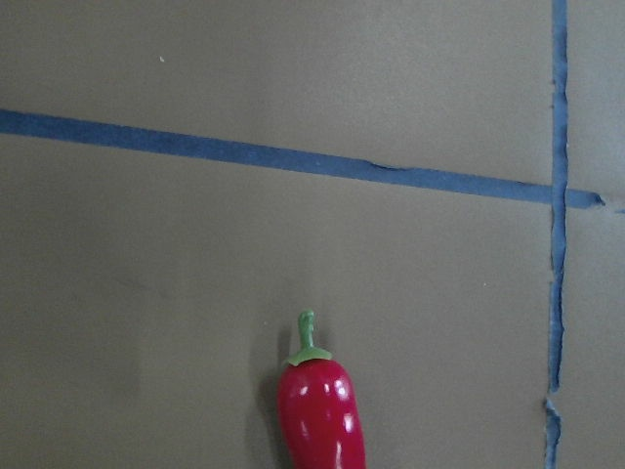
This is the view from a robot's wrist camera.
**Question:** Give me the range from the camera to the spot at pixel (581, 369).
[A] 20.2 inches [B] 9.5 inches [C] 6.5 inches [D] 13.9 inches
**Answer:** [B] 9.5 inches

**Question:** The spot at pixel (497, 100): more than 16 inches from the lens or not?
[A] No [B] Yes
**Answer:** [A] No

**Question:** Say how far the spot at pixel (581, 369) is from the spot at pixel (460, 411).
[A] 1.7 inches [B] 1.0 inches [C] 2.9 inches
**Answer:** [C] 2.9 inches

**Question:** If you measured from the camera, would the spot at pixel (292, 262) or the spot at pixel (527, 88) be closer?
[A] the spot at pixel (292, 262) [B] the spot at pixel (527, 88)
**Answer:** [A] the spot at pixel (292, 262)

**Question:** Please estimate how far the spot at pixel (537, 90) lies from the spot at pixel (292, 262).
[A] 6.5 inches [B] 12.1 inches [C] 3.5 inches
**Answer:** [A] 6.5 inches

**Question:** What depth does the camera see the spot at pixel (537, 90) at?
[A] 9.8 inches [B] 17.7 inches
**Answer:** [A] 9.8 inches

